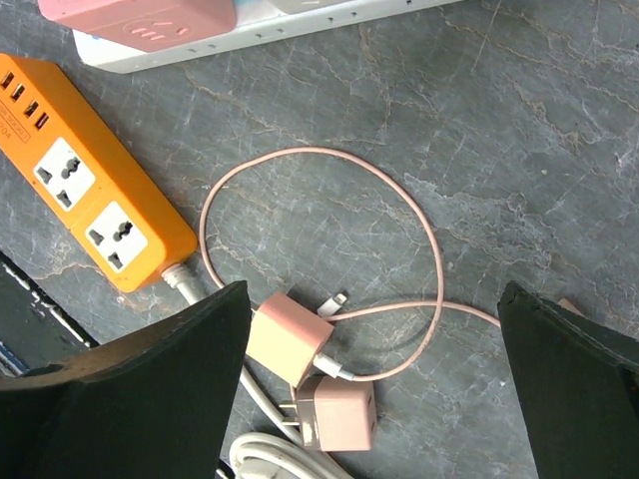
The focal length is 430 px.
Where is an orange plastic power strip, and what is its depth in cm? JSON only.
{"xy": [33, 112], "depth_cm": 26.1}
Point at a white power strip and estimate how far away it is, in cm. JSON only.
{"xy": [265, 25], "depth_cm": 22.2}
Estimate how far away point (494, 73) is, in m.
0.231
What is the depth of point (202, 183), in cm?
27.8
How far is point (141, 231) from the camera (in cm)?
25.8
